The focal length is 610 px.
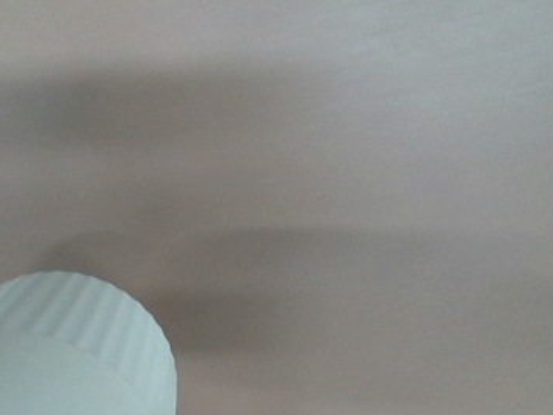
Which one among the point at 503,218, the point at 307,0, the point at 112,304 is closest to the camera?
the point at 112,304

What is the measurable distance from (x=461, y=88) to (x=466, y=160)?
2.8 centimetres

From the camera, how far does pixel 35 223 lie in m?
0.259

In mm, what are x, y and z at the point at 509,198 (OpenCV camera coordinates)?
(94, -3, 260)

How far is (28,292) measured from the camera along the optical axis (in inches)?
6.25

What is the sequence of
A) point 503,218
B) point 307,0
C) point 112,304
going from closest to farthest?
point 112,304
point 307,0
point 503,218

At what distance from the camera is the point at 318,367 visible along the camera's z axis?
10.86 inches

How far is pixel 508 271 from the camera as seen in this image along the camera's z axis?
0.267 meters

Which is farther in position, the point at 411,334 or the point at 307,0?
the point at 411,334

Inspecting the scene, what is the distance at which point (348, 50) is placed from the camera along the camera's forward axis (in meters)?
0.246

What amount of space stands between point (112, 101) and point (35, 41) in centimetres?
3.9

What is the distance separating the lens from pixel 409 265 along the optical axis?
0.266m

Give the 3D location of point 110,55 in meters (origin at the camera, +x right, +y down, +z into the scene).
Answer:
(-0.067, -0.062, 0.244)

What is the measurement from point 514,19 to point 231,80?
4.28 inches

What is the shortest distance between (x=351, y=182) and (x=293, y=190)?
24 millimetres

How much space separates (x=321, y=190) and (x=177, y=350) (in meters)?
0.098

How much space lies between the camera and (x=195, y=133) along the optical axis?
25.2cm

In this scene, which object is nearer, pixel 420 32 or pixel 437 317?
pixel 420 32

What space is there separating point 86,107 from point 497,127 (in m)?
0.165

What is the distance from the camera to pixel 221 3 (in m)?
0.241

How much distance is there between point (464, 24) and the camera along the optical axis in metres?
0.245

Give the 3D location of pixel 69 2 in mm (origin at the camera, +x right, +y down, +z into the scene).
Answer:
(-83, -82, 240)
